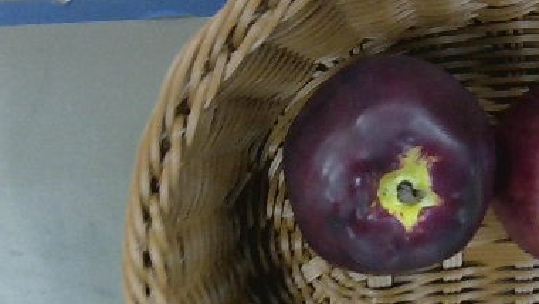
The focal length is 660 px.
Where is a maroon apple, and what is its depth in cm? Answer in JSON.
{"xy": [389, 149], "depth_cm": 21.8}
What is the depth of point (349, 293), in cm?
30.3
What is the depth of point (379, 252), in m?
0.229
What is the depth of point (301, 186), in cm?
23.3
